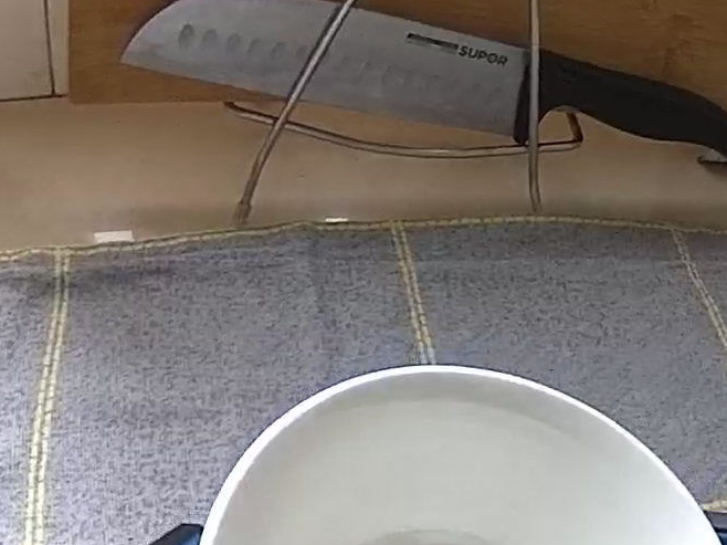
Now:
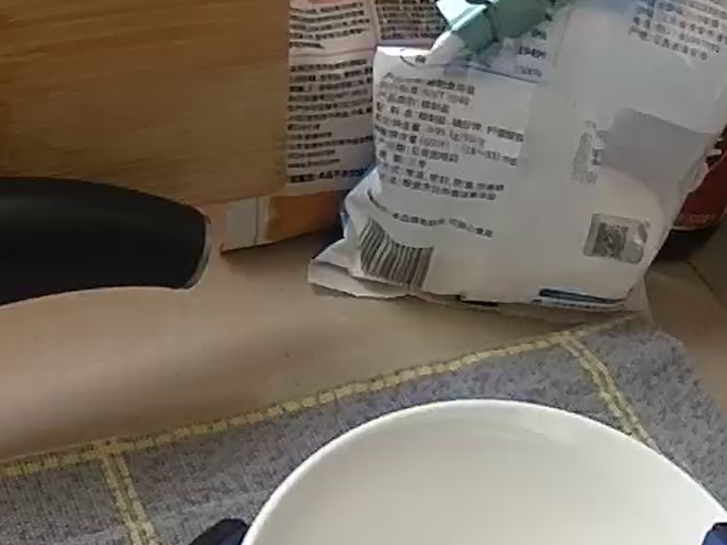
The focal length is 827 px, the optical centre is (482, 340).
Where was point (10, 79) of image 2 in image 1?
[682, 47]
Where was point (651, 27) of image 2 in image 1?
out of view
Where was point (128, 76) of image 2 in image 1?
[724, 61]
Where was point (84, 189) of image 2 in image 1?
[711, 102]
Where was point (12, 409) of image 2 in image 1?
[615, 202]
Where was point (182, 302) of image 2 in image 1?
[686, 178]
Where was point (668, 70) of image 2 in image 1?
out of view
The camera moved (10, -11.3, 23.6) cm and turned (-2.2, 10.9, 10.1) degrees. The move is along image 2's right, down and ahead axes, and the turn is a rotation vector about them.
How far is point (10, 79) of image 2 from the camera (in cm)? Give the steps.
Match in image 1: (682, 47)
Lens distortion: too large to triangulate
Depth ≈ 15.2 cm
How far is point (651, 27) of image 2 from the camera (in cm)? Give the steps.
Match in image 1: out of view, so can't triangulate
Depth ≈ 21.3 cm
